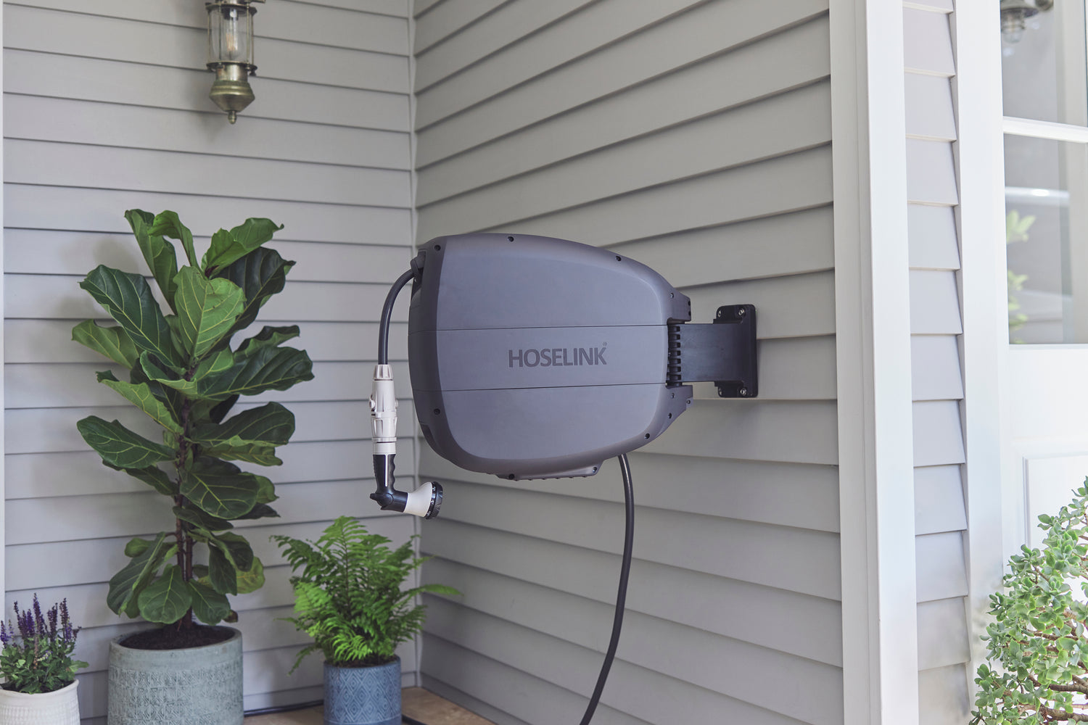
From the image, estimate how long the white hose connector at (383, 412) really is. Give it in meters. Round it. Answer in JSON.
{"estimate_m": 0.13}
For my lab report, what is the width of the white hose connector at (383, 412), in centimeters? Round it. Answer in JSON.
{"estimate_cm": 4}
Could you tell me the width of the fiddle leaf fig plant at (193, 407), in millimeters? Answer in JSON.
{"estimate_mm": 428}
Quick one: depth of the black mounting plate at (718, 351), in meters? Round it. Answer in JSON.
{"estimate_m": 2.23}
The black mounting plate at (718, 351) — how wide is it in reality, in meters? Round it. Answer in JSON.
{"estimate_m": 0.14}
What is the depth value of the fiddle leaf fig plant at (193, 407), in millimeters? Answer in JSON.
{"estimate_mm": 2933}
